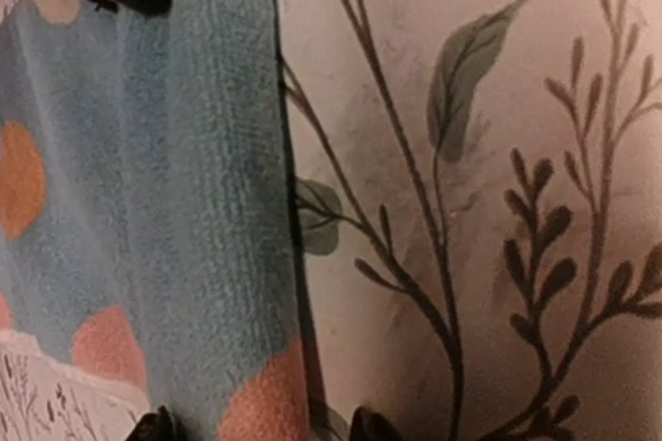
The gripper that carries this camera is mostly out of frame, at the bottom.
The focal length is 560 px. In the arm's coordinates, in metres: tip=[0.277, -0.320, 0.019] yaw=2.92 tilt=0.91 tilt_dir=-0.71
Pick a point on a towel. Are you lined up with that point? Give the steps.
Towel: at (176, 165)
Where the gripper would land if lowered vertically: (262, 437)
Offset right in the image ≈ -0.013 m
Offset up in the image ≈ 0.050 m
Image right, in the arm's axes = (cos(yaw), sin(yaw)) = (cos(2.92), sin(2.92)) = (-0.976, 0.220)
Image up, in the arm's axes = (-sin(yaw), cos(yaw)) = (-0.220, -0.976)
Move = offset right × image right + offset up × image up = -0.013 × (-0.976, 0.220) + 0.050 × (-0.220, -0.976) = (0.002, -0.052) m
Target = tip + move = (0.277, -0.320) + (0.002, -0.052) = (0.279, -0.372) m
Length of the move = √(0.002² + (-0.052)²) = 0.052 m
Lined up (within 0.02 m)? 0.052 ≥ 0.02, so no
